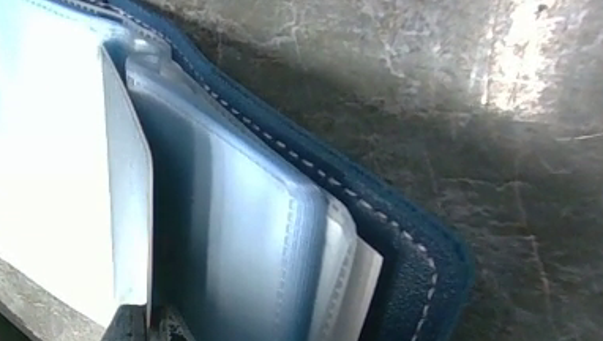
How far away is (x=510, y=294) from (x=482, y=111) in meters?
0.029

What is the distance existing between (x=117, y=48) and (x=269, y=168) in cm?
5.0

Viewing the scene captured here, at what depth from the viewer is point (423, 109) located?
0.110 m

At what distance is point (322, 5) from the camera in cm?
11.5

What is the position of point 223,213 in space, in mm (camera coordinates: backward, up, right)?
(-128, -8, -15)

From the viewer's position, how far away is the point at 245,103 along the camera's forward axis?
0.424 ft

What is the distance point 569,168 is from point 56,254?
0.465ft

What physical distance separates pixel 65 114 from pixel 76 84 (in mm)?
11

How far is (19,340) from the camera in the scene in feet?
0.918

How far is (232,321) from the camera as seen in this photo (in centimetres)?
13.4

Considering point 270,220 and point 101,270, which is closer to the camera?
point 270,220

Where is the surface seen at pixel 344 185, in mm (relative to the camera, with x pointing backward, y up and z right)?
(-119, -3, 7)

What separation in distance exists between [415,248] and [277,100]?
0.122ft

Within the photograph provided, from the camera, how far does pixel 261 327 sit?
0.129m

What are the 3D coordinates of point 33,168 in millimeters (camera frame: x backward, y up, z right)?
(-183, 1, -75)

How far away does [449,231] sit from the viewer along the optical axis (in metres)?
0.114

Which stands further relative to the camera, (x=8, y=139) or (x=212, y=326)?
(x=8, y=139)

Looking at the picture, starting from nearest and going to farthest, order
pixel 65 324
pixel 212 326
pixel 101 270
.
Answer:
pixel 212 326, pixel 101 270, pixel 65 324

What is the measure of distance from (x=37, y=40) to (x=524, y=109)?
0.116 metres

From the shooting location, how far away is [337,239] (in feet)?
0.377

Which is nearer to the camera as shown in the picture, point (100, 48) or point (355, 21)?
point (355, 21)

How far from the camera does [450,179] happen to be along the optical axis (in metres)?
0.111

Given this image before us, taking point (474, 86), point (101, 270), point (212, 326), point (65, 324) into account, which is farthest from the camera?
point (65, 324)
